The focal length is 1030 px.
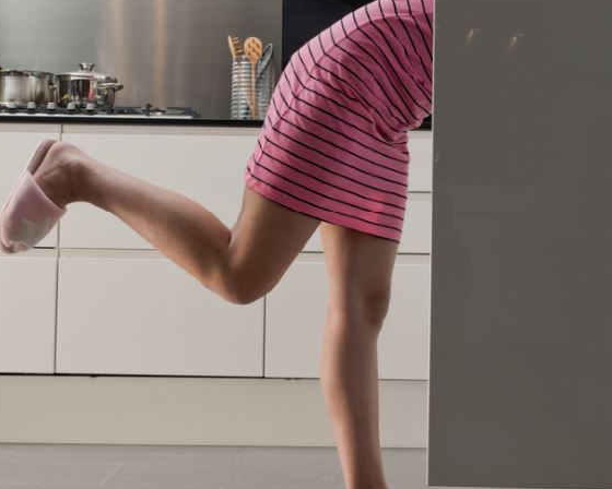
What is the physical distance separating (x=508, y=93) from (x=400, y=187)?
0.55m

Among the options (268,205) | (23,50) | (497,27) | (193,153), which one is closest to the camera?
(497,27)

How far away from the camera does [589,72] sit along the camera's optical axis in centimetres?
121

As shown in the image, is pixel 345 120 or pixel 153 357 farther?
pixel 153 357

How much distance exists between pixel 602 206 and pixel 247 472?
1459 mm

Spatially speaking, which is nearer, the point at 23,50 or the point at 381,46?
the point at 381,46

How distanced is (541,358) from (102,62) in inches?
104

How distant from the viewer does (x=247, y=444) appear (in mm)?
2842

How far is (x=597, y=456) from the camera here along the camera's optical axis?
1.24m

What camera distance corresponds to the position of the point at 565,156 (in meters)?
1.22

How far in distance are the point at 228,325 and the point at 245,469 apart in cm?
45

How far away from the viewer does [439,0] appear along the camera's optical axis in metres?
1.22

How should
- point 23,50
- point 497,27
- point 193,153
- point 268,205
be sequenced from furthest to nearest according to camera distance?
point 23,50 → point 193,153 → point 268,205 → point 497,27

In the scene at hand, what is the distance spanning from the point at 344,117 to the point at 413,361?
52.3 inches

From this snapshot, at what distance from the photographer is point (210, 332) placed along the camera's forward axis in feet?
9.21

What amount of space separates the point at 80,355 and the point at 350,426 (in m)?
1.26

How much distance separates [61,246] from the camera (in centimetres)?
282

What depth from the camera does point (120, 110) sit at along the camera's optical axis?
3318mm

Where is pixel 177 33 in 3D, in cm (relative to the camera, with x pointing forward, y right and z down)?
(356, -45, -74)

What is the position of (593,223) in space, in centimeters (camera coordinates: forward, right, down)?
(122, 34, -3)

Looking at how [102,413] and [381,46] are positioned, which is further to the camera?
[102,413]

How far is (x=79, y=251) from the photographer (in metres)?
2.83

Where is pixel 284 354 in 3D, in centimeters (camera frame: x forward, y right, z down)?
(281, -6, 30)
